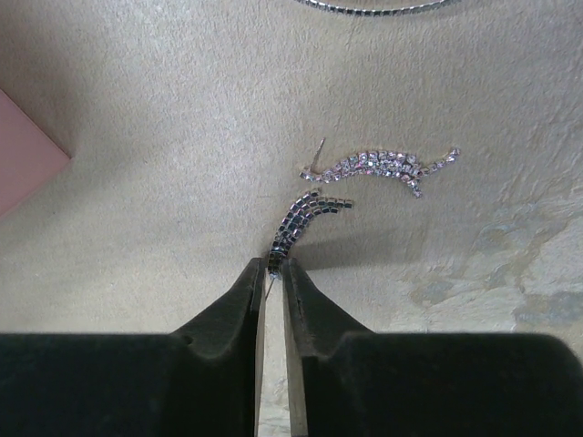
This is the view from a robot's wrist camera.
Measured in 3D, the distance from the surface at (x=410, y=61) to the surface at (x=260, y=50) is 4.1 centimetres.
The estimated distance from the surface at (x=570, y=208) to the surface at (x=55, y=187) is 17.9 centimetres.
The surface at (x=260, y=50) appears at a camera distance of 11.1 centimetres.
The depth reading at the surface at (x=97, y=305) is 18.1 centimetres.
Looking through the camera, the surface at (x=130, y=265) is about 16.4 centimetres away.
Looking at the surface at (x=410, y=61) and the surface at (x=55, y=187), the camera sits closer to the surface at (x=410, y=61).
